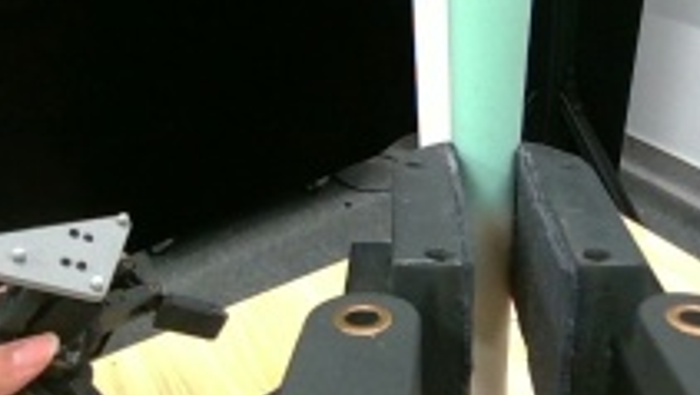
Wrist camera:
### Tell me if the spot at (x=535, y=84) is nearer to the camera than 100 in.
yes

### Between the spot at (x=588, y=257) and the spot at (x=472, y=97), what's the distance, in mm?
approximately 28 mm

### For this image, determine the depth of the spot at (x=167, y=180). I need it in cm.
approximately 161.9 cm

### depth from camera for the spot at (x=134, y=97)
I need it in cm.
approximately 149.4 cm

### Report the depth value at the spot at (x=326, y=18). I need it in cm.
approximately 163.5 cm

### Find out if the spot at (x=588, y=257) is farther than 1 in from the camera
yes

